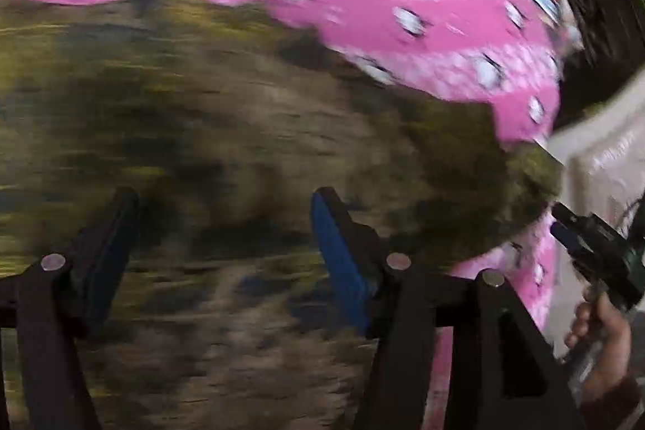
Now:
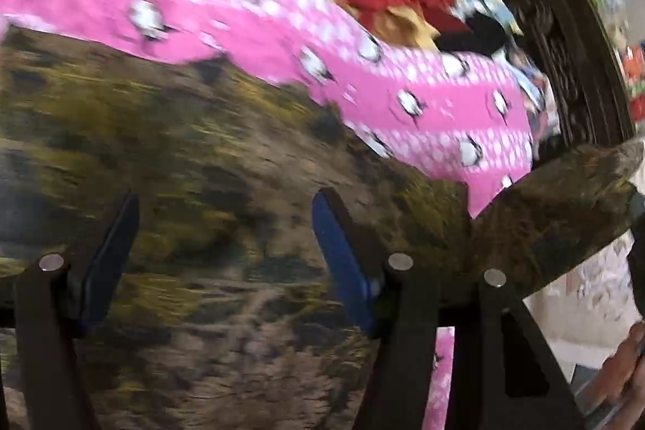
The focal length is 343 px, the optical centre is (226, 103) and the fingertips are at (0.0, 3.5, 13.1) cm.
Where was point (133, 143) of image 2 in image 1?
[42, 95]
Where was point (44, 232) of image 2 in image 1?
out of view
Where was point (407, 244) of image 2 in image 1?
[425, 186]
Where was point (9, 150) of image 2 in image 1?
out of view
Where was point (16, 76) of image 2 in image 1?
out of view
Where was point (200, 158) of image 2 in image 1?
[123, 101]
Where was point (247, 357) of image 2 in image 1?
[233, 350]
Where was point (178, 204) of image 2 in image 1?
[95, 162]
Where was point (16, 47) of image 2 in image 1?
out of view
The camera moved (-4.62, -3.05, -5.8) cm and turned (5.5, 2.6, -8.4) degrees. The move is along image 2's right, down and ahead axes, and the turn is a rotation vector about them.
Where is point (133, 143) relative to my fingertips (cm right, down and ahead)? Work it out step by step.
Same point in image 1: (42, 95)
Lens distortion: too large to triangulate
Depth ≈ 21.3 cm
Right of the camera ≈ -5.9 cm
Down from the camera ≈ 2.6 cm
Offset = (right, down, depth) − fingertips = (-5.9, 2.6, 21.3) − (0.0, 3.5, 13.1) = (-5.9, -0.9, 8.2) cm
If I closed now, would that point be between the fingertips? no
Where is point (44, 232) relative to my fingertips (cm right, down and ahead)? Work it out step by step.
Same point in image 1: out of view, so can't triangulate
Depth ≈ 17.1 cm
Right of the camera ≈ -10.7 cm
Down from the camera ≈ 7.6 cm
Offset = (right, down, depth) − fingertips = (-10.7, 7.6, 17.1) − (0.0, 3.5, 13.1) = (-10.7, 4.1, 4.0) cm
If I closed now, would that point be between the fingertips? no
